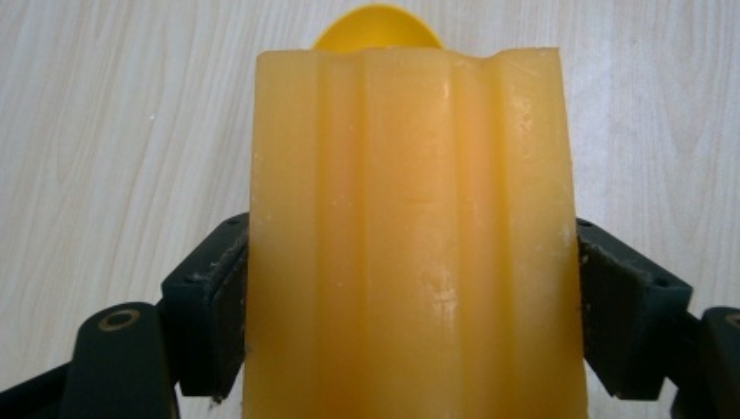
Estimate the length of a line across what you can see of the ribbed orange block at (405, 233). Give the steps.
Actual span ≈ 6.6 cm
Endpoints: (250, 233), (575, 233)
Apparent span = 575 − 250 = 325 px
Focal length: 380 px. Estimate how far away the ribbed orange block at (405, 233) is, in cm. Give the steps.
Depth = focal length × actual span ÷ apparent span = 380 × 6.6 ÷ 325 = 7.7 cm
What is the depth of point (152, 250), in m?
0.219
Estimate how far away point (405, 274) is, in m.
0.073
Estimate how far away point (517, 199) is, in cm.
7.6
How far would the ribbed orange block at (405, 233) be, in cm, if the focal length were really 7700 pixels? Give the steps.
Depth = focal length × actual span ÷ apparent span = 7700 × 6.6 ÷ 325 = 156.4 cm
